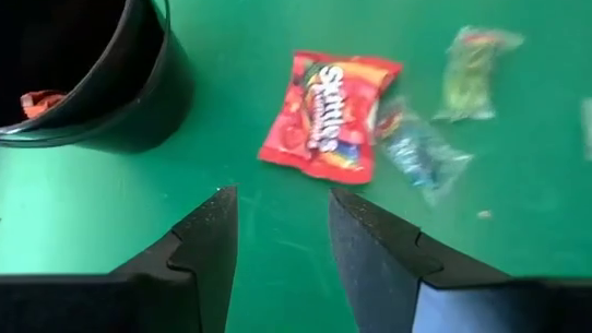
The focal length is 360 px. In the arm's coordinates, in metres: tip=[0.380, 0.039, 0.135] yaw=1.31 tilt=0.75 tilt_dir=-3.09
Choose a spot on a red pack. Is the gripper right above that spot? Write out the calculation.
Red pack: pixel (329, 114)
Going straight down, the gripper lands at: (326, 239)
Error right in the image ≈ 0.009 m
Error up in the image ≈ 0.081 m
Image right, in the arm's axes = (cos(yaw), sin(yaw)) = (cos(1.31), sin(1.31)) = (0.258, 0.966)
Image up, in the arm's axes = (-sin(yaw), cos(yaw)) = (-0.966, 0.258)
Move = error right * image right + error up * image up = 0.009 * (0.258, 0.966) + 0.081 * (-0.966, 0.258) = (-0.076, 0.030) m
New position = tip + move = (0.380, 0.039) + (-0.076, 0.030) = (0.304, 0.069) m
Length of the move = sqrt((-0.076)^2 + 0.030^2) = 0.082 m
Lined up (within 0.02 m)? 0.082 >= 0.02, so no
